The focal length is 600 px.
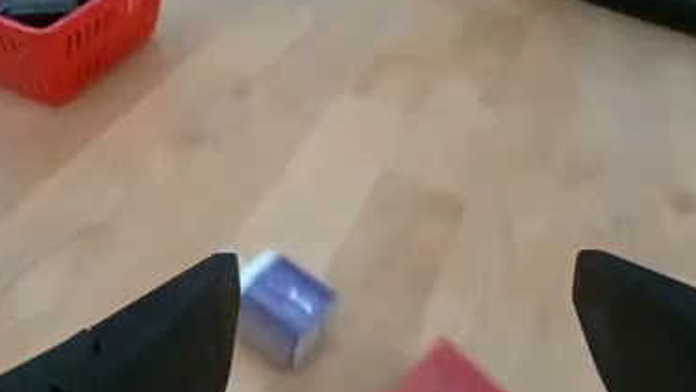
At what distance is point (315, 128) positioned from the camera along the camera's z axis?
1.121 feet

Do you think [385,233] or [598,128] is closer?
[385,233]

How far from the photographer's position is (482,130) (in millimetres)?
362

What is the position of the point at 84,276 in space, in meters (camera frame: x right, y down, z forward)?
(-0.113, 0.034, 0.258)

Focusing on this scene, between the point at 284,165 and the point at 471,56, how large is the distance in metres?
0.174

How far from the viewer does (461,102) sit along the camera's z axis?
0.378m

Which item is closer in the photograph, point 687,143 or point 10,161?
point 10,161

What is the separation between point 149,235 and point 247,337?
0.233 feet

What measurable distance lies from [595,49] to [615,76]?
0.112ft

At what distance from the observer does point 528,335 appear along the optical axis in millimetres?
271

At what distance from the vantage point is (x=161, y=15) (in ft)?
1.287

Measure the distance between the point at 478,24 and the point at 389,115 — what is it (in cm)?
13.9

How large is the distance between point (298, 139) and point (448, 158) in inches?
3.37

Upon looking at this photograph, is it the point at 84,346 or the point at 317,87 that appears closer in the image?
the point at 84,346

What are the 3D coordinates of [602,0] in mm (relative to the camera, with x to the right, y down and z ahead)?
(213, -164, 492)

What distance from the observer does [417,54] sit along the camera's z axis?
0.407m

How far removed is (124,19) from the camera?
33.2 centimetres

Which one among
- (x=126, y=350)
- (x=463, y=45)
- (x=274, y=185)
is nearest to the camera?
(x=126, y=350)

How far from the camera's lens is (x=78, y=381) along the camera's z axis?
6.4 cm

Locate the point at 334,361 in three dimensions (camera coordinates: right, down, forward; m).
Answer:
(-0.006, 0.068, 0.249)

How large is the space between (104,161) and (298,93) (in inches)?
4.68

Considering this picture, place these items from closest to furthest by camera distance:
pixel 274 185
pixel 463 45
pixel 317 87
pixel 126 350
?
pixel 126 350, pixel 274 185, pixel 317 87, pixel 463 45

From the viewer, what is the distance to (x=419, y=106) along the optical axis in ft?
1.210
